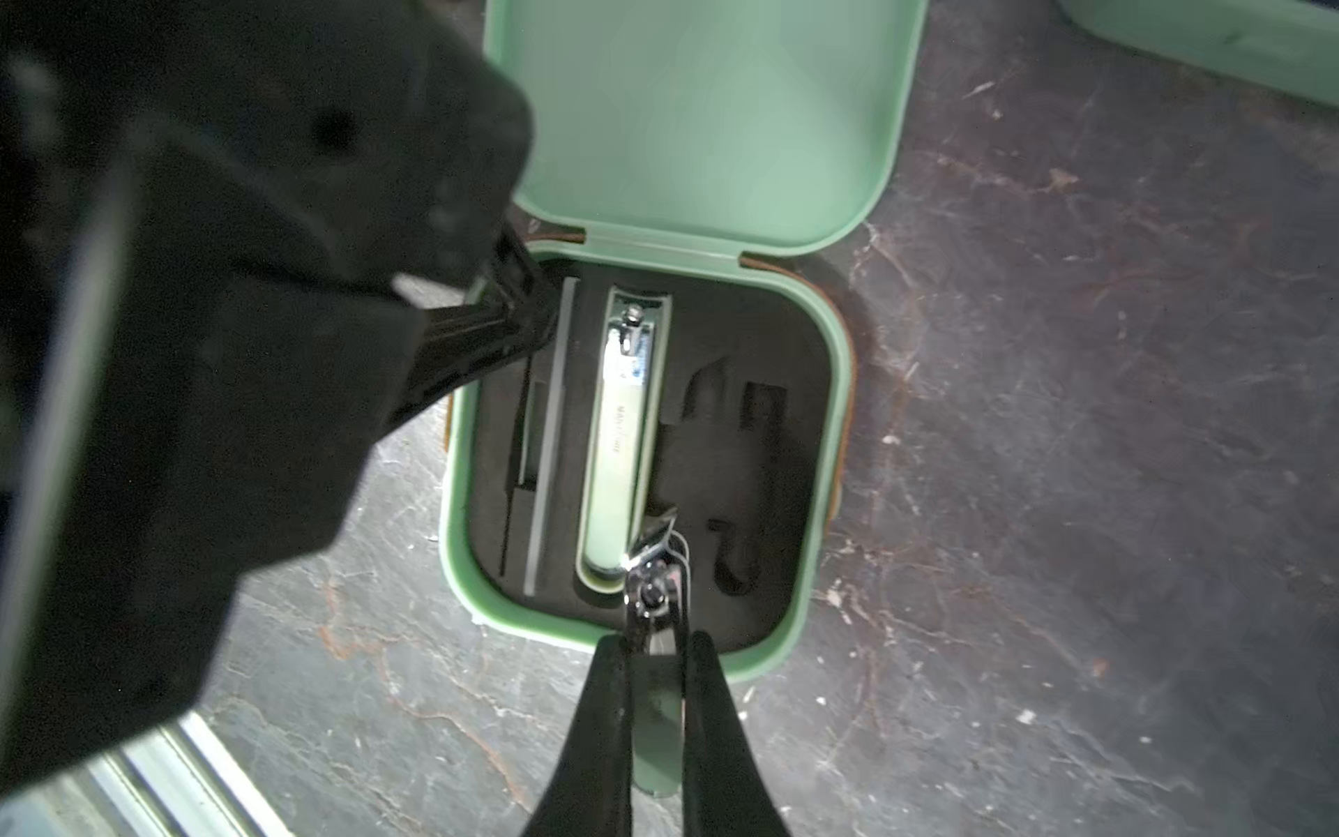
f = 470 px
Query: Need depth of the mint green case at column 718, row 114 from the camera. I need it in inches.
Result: It's about 5.4 inches away.
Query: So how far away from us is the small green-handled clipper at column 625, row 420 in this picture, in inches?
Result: Depth: 5.6 inches.
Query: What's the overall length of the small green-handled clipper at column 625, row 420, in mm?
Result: I'd put the small green-handled clipper at column 625, row 420 at 88 millimeters.
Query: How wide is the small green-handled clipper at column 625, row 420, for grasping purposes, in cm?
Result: I'd put it at 1.9 centimeters.
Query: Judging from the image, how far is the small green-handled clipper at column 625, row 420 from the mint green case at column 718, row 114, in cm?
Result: 8.7 centimeters
